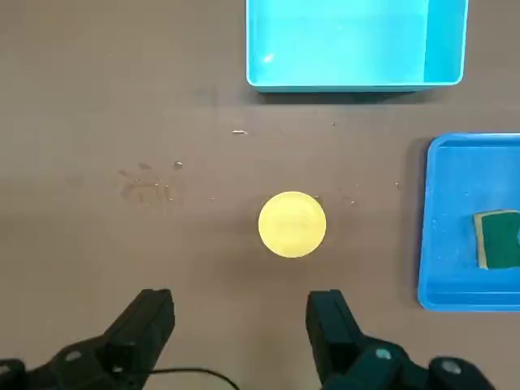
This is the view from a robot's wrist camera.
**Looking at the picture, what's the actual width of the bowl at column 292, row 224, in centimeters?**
My estimate is 12.0cm.

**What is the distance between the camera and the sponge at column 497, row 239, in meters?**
Around 0.565m.

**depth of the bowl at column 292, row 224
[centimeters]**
I'd say 56.0cm.

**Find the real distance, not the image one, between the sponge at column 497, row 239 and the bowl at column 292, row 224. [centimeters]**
approx 37.4cm

